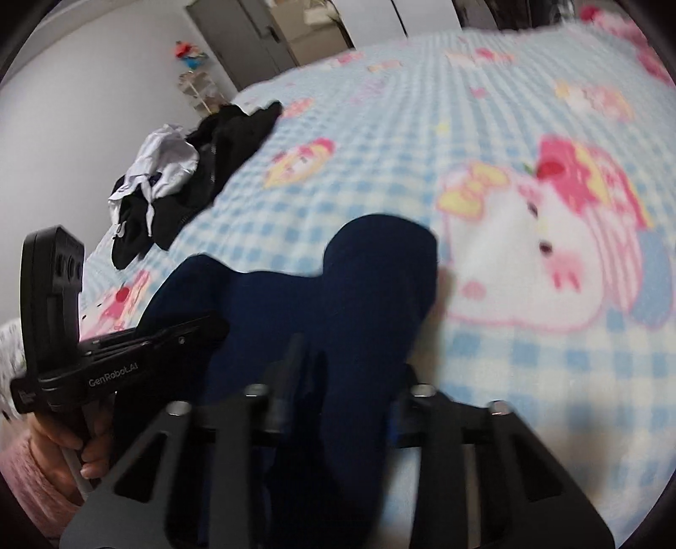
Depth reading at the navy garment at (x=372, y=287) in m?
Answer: about 0.114 m
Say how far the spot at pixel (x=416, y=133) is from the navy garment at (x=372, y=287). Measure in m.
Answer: about 0.227 m
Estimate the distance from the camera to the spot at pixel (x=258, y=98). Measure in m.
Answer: about 0.845 m
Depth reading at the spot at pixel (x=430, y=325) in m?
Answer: about 0.124 m
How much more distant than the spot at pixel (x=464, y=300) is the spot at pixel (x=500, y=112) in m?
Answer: about 0.102 m
